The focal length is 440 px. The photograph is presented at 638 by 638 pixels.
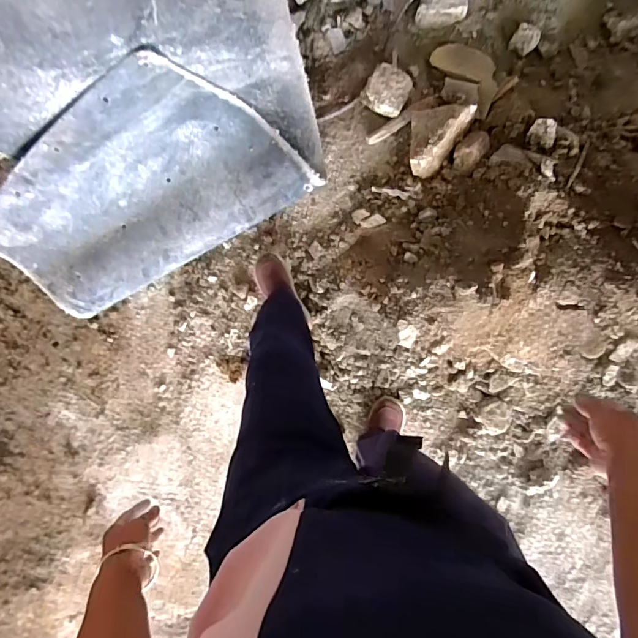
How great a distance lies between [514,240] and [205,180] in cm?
80.0

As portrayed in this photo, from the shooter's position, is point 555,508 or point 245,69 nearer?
point 245,69

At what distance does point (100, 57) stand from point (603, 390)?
135.2 centimetres

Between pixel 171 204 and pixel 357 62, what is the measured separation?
0.664m

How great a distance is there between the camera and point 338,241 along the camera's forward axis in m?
1.249

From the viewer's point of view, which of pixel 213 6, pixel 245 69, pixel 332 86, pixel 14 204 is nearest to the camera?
pixel 213 6

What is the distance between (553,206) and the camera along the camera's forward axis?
3.617 feet

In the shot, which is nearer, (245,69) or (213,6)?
(213,6)

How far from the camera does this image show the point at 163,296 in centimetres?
132.1

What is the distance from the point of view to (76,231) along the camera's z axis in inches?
47.33

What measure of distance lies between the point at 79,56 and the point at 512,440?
1.357m

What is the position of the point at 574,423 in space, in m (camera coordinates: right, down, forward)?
(0.338, 0.138, 0.586)

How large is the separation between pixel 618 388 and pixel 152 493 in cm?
131.4

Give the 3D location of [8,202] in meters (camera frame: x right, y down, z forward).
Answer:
(-0.788, -0.294, 1.125)

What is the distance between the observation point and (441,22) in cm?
125.7

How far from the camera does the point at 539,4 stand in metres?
1.256

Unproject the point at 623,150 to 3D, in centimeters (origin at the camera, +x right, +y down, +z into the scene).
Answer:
(78.5, -43.5, 114.3)

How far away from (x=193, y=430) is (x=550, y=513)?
3.477ft

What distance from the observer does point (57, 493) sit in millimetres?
1363

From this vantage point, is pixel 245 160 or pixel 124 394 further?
pixel 124 394

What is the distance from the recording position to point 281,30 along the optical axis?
0.872 m

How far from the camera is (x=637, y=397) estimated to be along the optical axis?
3.619 feet

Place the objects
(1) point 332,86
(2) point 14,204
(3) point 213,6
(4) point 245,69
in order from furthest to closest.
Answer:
(1) point 332,86 > (2) point 14,204 > (4) point 245,69 > (3) point 213,6
